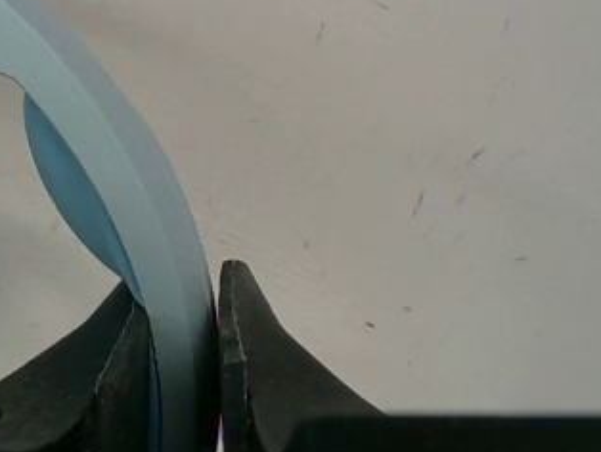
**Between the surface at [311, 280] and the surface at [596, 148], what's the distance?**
183 mm

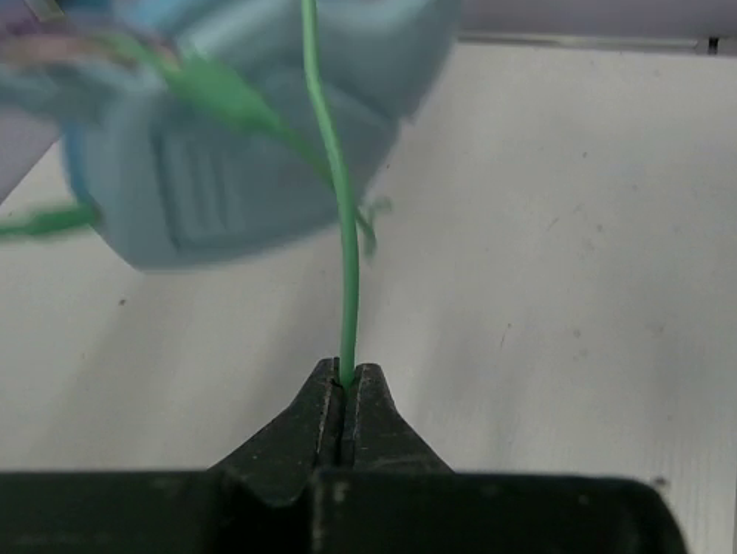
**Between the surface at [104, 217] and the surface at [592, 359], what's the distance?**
336 mm

